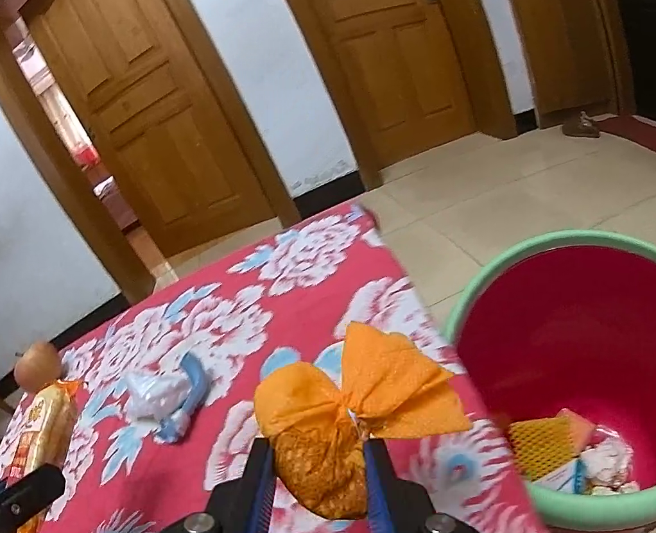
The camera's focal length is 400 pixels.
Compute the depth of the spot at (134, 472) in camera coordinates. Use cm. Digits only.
24

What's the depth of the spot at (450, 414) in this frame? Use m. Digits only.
0.12

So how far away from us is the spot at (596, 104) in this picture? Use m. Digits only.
1.97

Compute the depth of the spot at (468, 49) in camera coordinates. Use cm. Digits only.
189

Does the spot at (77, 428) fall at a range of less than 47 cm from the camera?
Yes.

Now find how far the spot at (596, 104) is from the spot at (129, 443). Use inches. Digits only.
112

